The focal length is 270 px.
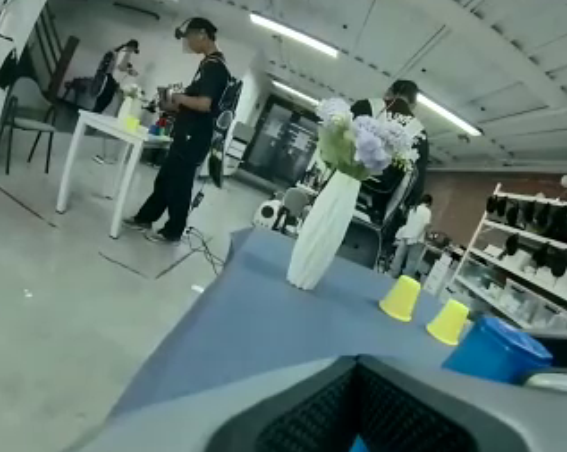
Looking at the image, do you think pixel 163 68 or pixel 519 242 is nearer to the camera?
pixel 519 242

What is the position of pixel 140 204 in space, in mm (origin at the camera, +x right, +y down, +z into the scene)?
(-1489, -217, 2767)

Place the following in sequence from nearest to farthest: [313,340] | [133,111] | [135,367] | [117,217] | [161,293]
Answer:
[313,340]
[135,367]
[161,293]
[117,217]
[133,111]

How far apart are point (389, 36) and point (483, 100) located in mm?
1549

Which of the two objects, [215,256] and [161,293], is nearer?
[161,293]

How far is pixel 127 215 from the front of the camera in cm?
242.5

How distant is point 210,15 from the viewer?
4.15 m

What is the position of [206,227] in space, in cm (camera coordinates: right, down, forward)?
(-84.5, 1.9, 300.9)

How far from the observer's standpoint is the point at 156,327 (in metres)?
1.35

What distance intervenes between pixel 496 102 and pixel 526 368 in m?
3.98

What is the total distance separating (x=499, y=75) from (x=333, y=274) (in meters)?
3.21

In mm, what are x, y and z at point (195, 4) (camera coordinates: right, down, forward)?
(-1640, -3622, 3809)

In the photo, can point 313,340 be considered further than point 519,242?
No

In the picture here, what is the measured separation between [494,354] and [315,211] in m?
0.36

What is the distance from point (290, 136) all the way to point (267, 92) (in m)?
1.19

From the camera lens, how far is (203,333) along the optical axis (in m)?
0.27

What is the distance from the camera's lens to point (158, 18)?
4.10m

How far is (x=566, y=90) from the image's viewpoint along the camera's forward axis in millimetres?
1568

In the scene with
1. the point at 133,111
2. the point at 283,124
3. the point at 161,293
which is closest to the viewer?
the point at 161,293

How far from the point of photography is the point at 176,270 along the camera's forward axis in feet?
6.40

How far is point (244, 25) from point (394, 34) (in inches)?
110.44

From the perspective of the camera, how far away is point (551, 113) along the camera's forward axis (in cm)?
181.8

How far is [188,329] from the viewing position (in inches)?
10.72
